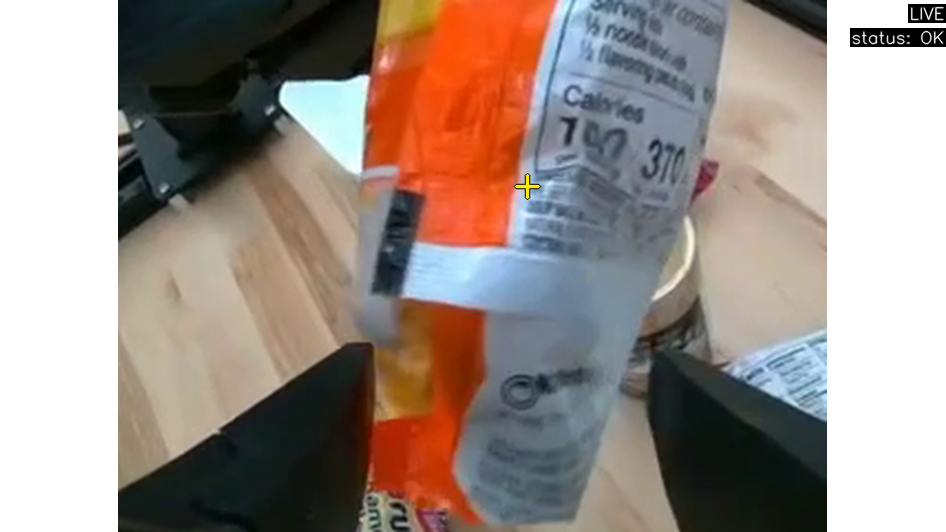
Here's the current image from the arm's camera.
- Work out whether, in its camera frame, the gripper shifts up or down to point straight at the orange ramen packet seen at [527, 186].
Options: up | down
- up
